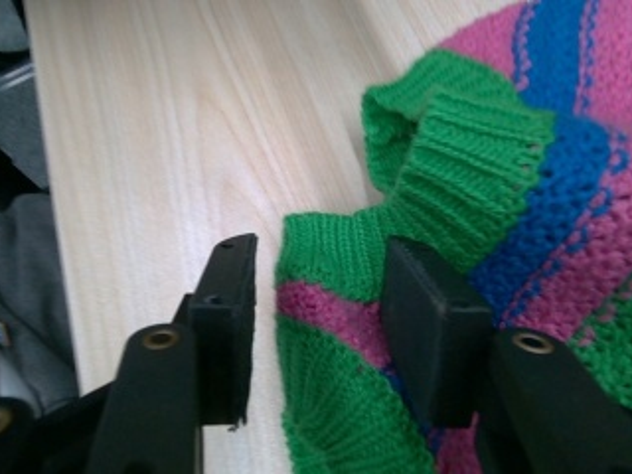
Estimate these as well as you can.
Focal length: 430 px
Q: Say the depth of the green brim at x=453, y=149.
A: 8.2 centimetres.
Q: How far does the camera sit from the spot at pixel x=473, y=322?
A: 6.7 centimetres.
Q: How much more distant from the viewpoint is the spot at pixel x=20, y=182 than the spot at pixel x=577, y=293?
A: 32.1 centimetres.
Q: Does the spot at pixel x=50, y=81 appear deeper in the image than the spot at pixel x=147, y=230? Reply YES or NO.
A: YES.
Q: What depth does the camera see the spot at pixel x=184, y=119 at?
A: 16.2 centimetres.
